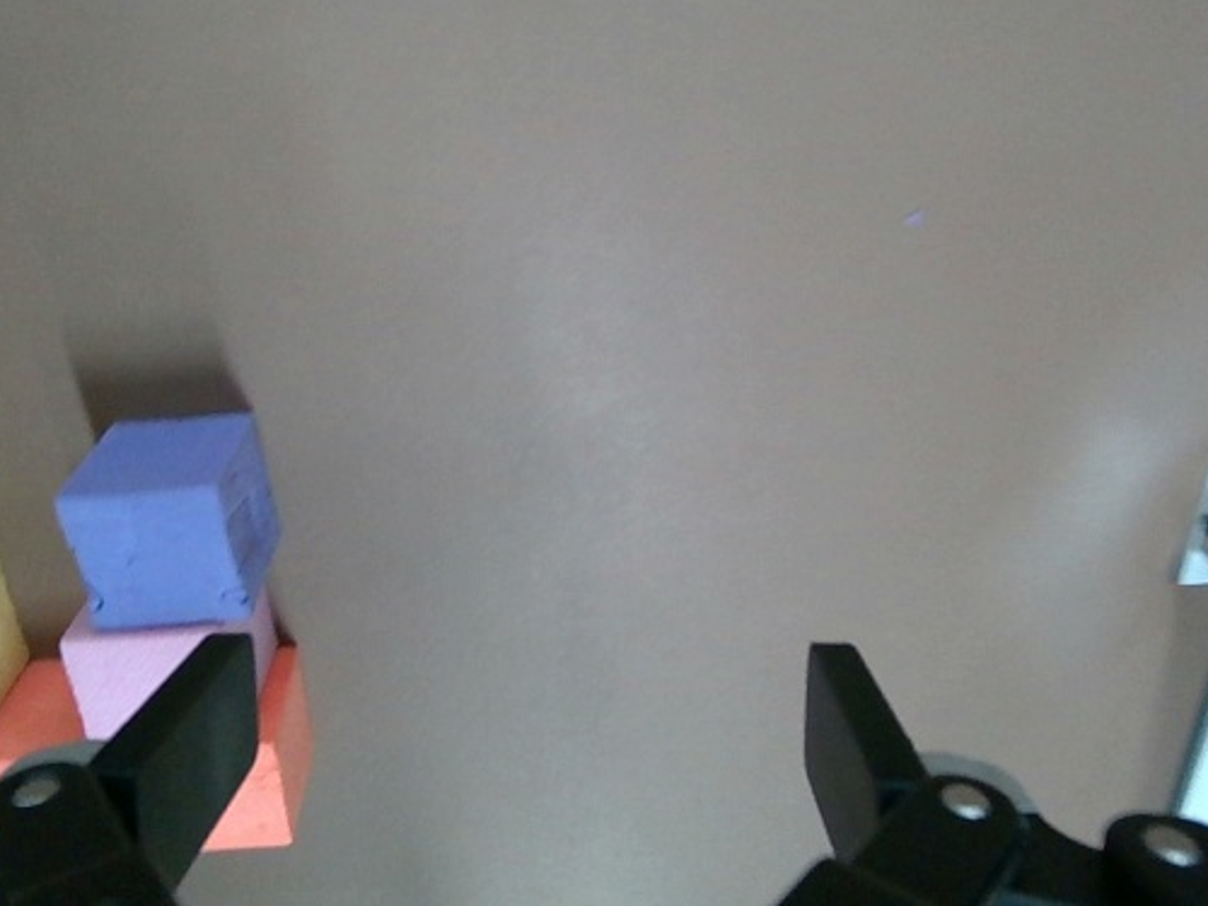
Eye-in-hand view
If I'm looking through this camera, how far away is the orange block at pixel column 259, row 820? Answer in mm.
389 millimetres.
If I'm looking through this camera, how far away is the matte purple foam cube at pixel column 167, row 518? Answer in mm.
341 millimetres.
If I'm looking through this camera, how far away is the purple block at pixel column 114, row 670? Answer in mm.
360 millimetres.
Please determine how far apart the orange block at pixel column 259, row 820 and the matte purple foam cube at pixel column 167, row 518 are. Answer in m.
0.145 metres.
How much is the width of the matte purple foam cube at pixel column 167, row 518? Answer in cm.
8.2 centimetres.
